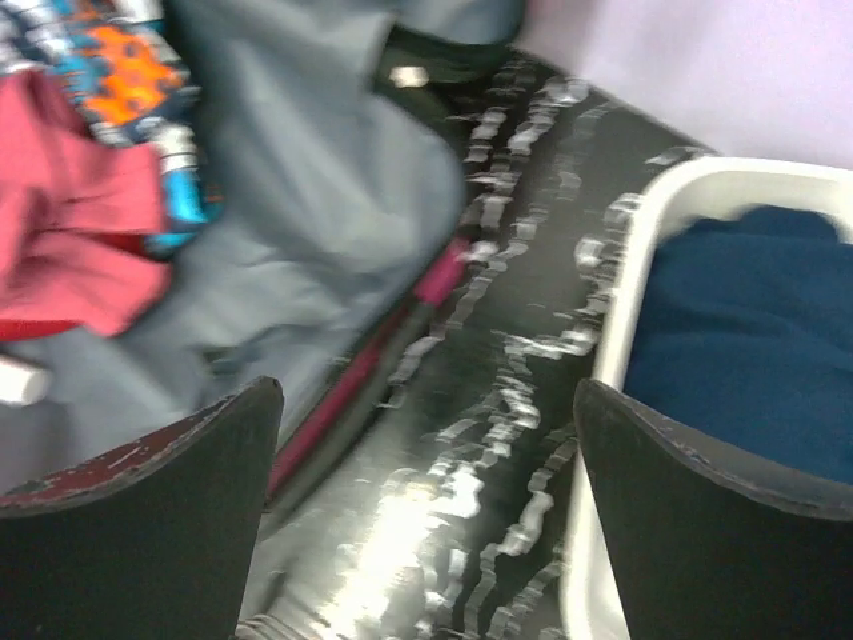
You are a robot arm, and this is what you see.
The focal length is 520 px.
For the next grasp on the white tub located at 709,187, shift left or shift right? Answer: I'd say right.
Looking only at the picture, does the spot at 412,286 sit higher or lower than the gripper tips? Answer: In the picture, the spot at 412,286 appears higher than the gripper tips.
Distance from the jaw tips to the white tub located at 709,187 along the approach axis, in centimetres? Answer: It's 22.8 centimetres.
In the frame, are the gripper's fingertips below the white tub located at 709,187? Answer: Yes.
